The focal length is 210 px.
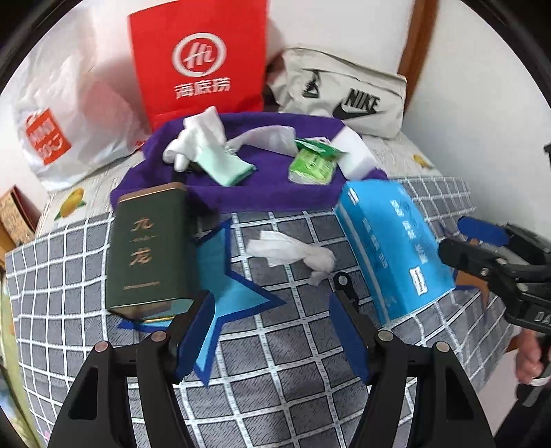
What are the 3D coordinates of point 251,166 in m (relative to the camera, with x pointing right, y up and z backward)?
(-0.028, 0.100, -0.278)

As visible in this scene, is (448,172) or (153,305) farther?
(448,172)

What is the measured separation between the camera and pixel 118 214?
0.546 ft

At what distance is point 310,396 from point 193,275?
152 mm

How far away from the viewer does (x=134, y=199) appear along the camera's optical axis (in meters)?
0.18

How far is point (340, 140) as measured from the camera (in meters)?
0.30

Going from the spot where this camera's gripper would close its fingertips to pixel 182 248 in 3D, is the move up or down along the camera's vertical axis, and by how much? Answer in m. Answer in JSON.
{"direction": "up", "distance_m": 0.027}

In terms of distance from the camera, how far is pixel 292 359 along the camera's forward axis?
169 mm

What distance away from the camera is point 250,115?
1.106ft

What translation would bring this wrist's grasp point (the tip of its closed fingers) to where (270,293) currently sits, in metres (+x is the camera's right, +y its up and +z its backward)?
(-0.001, -0.018, -0.074)

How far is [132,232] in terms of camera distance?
15.7cm

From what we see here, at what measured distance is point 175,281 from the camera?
0.465 ft

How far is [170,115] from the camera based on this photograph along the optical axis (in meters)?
0.31

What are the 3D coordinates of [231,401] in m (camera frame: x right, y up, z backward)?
(-0.035, -0.141, -0.142)

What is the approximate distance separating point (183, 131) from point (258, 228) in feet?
0.50

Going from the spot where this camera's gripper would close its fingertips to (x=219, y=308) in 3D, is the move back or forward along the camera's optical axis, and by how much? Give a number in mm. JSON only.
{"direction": "forward", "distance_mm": 62}

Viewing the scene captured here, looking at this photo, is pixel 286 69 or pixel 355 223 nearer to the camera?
pixel 355 223

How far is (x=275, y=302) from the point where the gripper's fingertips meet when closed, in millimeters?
75

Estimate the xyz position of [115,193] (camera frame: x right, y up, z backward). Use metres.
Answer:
(-0.174, 0.051, -0.185)

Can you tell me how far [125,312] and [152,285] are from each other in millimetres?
40

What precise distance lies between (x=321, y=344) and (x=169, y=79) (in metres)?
0.44

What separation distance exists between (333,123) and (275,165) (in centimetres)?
17.1

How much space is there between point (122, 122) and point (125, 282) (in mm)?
311

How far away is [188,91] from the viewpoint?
28.4 centimetres

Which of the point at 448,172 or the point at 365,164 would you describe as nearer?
the point at 365,164

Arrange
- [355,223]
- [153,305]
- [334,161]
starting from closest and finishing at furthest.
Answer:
[153,305] → [355,223] → [334,161]

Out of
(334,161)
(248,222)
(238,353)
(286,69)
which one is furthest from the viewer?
(286,69)
